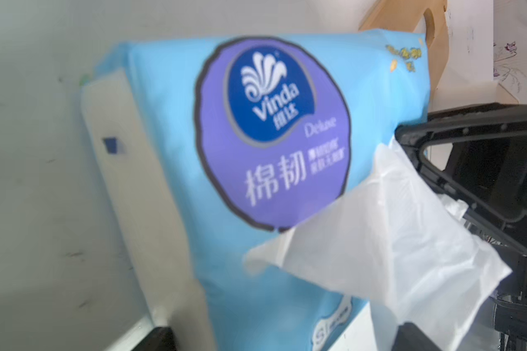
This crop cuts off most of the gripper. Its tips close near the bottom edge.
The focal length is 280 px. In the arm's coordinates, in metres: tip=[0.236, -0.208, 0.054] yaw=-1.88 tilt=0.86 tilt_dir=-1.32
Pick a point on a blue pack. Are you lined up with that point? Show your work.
Blue pack: at (237, 131)
Spot straight below the gripper: (286, 337)
Error right in the image ≈ -0.026 m
Error up in the image ≈ 0.063 m
Image right, in the arm's axes = (cos(yaw), sin(yaw)) = (cos(-1.88), sin(-1.88)) = (-0.304, -0.953)
Image up, in the arm's axes = (-sin(yaw), cos(yaw)) = (0.953, -0.304)
Move = error right × image right + error up × image up = -0.026 × (-0.304, -0.953) + 0.063 × (0.953, -0.304) = (0.068, 0.006) m
Goal = tip + move = (0.236, -0.208) + (0.068, 0.006) = (0.304, -0.202) m
Length of the move = √(0.068² + 0.006²) = 0.068 m
Lined up (within 0.02 m)? 0.068 ≥ 0.02, so no
